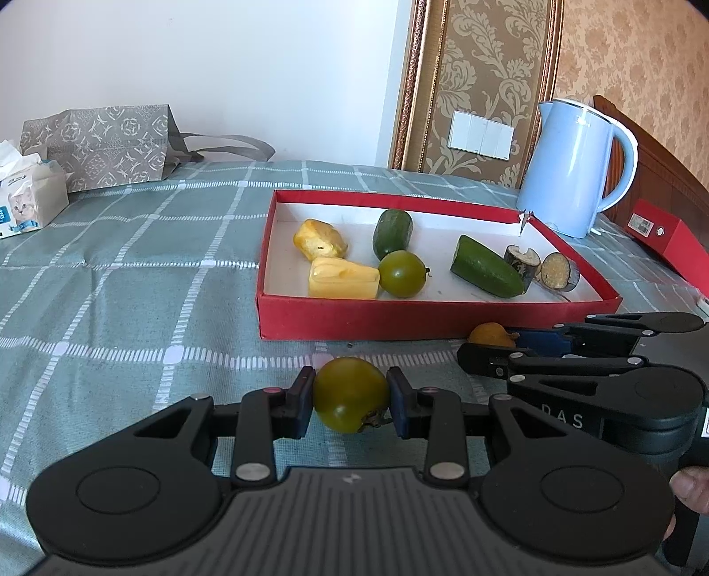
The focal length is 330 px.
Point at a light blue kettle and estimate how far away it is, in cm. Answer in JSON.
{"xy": [572, 169], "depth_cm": 43.6}
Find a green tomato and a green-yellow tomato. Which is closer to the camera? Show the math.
Green tomato: pixel (402, 274), depth ≈ 22.9 cm
Green-yellow tomato: pixel (350, 395), depth ≈ 12.8 cm
Compare the depths: 12.8 < 22.9
Closer to the camera: green-yellow tomato
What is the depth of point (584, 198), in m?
0.450
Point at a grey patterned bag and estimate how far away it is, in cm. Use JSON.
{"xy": [100, 146], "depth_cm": 35.3}
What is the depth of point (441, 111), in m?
0.631
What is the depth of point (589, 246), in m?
0.459
